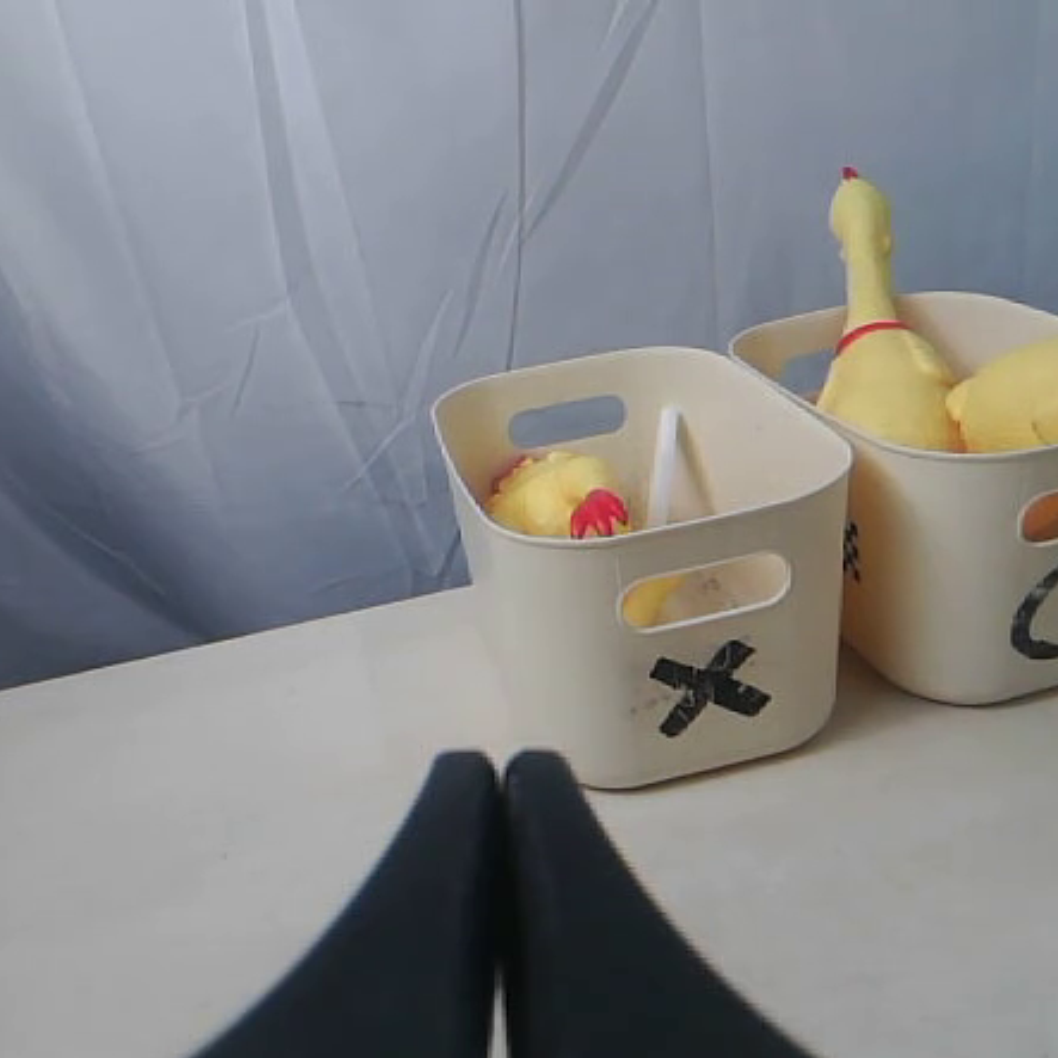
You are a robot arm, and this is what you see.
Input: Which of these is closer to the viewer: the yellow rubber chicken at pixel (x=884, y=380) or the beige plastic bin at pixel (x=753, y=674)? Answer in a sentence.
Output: Measured from the camera, the closer of the yellow rubber chicken at pixel (x=884, y=380) and the beige plastic bin at pixel (x=753, y=674) is the beige plastic bin.
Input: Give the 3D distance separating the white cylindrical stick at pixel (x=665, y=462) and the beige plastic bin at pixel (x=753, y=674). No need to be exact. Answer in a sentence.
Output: A string stretched from the white cylindrical stick at pixel (x=665, y=462) to the beige plastic bin at pixel (x=753, y=674) would measure 0.23 m.
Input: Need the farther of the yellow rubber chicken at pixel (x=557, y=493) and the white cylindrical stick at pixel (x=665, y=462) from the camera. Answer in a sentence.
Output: Between the yellow rubber chicken at pixel (x=557, y=493) and the white cylindrical stick at pixel (x=665, y=462), the greater distance from the camera belongs to the white cylindrical stick.
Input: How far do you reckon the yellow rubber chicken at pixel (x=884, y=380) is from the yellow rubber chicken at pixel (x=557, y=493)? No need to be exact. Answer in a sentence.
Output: The straight-line distance between the yellow rubber chicken at pixel (x=884, y=380) and the yellow rubber chicken at pixel (x=557, y=493) is 0.19 m.
